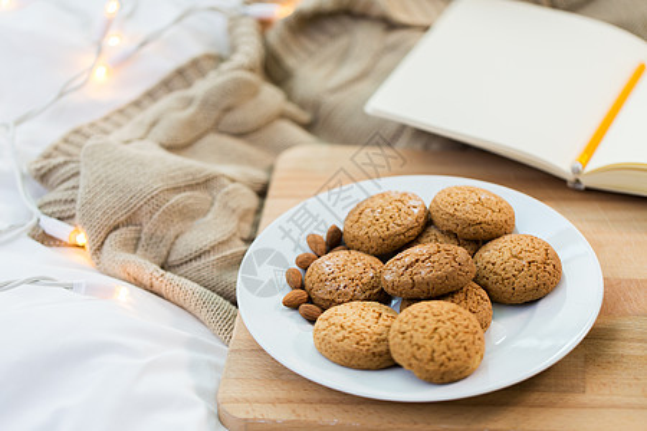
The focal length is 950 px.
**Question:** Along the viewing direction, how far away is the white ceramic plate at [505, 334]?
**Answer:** around 54.7 centimeters

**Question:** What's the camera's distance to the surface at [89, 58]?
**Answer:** around 82.0 centimeters

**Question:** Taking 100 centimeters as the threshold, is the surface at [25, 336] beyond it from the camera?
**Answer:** no

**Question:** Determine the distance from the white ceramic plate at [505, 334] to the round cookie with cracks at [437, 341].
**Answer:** around 6.0 centimeters

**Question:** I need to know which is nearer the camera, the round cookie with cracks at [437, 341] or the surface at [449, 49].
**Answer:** the round cookie with cracks at [437, 341]

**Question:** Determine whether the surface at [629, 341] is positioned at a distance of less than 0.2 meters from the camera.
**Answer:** no

